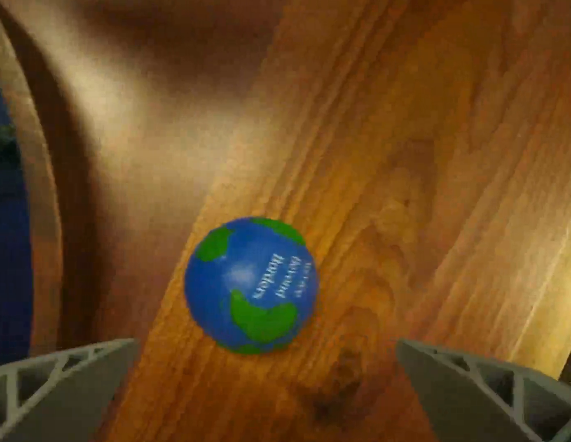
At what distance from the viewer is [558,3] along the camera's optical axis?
0.256 metres

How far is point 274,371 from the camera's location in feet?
0.747

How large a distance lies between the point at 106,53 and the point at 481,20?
0.763ft

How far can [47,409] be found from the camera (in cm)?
7.0

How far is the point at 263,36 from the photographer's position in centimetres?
23.0

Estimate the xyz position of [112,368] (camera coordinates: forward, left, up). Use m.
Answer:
(0.095, 0.044, -0.037)

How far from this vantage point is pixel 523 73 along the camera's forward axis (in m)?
0.251

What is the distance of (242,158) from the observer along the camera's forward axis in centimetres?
22.7

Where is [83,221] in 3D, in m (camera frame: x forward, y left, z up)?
(0.209, 0.110, 0.000)

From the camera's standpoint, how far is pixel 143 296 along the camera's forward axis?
0.219 meters

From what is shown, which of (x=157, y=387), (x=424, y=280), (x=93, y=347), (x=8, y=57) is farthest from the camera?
(x=424, y=280)

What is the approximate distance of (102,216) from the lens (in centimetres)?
21.7

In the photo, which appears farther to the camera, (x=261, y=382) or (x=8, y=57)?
(x=261, y=382)

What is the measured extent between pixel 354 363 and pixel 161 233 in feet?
0.447

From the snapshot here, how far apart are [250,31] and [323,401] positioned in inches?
8.71

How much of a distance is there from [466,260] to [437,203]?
40 millimetres

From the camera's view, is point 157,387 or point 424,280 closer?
point 157,387

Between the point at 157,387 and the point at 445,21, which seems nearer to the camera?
the point at 157,387

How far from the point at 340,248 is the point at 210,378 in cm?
10.7

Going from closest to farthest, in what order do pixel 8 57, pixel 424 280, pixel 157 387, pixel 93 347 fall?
pixel 93 347 → pixel 8 57 → pixel 157 387 → pixel 424 280

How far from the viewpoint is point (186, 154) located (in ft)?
0.733

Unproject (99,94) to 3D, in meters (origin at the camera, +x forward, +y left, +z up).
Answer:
(0.218, 0.105, 0.073)

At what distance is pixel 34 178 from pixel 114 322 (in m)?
0.092
